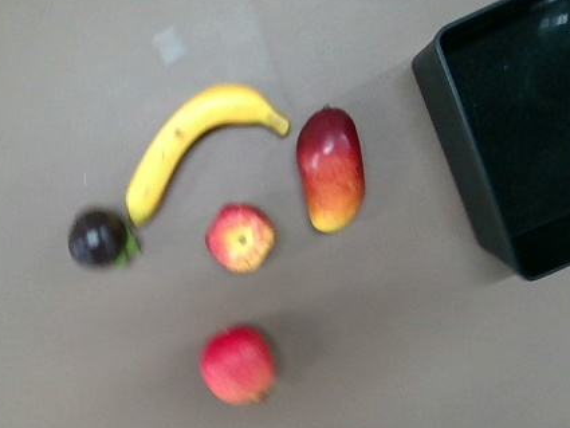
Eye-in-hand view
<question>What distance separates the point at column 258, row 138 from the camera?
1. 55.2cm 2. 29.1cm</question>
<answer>1</answer>
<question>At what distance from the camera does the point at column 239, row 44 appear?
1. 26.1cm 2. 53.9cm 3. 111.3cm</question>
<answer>2</answer>
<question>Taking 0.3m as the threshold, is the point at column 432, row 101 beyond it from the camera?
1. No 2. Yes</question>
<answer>2</answer>
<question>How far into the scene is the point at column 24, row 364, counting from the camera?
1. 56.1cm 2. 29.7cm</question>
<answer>1</answer>
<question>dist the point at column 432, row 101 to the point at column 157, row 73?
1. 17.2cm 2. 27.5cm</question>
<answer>2</answer>
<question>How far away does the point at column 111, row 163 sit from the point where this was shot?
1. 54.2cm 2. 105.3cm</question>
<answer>1</answer>
